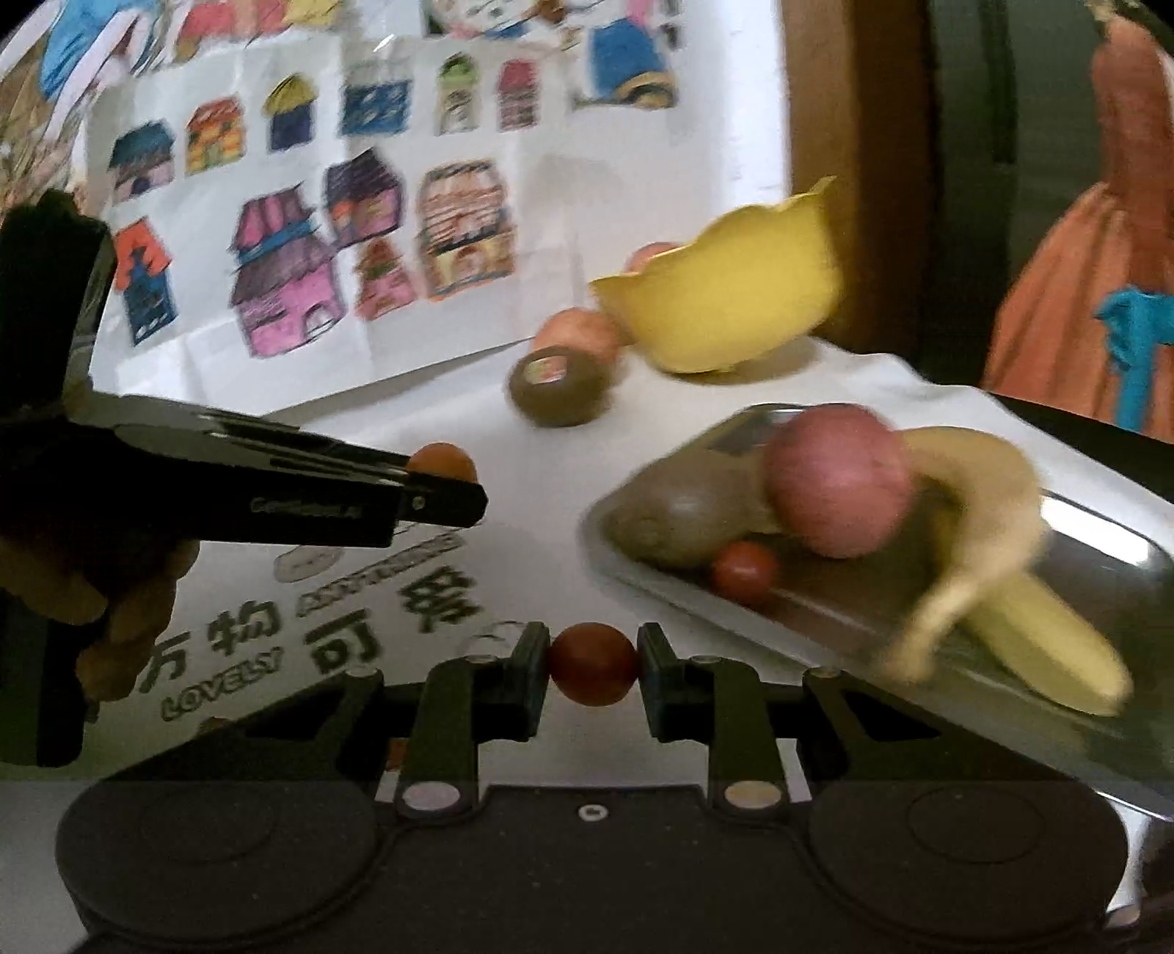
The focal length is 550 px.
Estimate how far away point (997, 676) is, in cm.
15.8
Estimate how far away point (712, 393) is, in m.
0.406
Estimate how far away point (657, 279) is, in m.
0.338
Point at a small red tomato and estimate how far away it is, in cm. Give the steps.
Pixel: (593, 665)
Opposite edges: (593, 622), (593, 707)
Size in pixels = 707 - 622 = 85 px
Real size ≈ 1.9 cm
Depth = focal length × real size / size in pixels = 550 × 1.9 / 85 = 12.3 cm
